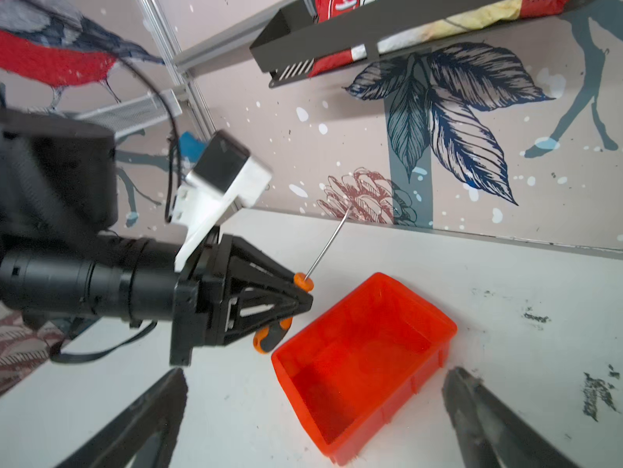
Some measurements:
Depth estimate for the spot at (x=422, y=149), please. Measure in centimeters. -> Close to 50.3 centimeters.
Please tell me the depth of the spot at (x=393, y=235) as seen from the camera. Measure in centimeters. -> 55.6 centimeters, roughly.
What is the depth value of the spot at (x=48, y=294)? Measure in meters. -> The camera is 0.172 meters from the spot at (x=48, y=294).
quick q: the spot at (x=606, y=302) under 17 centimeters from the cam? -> nope
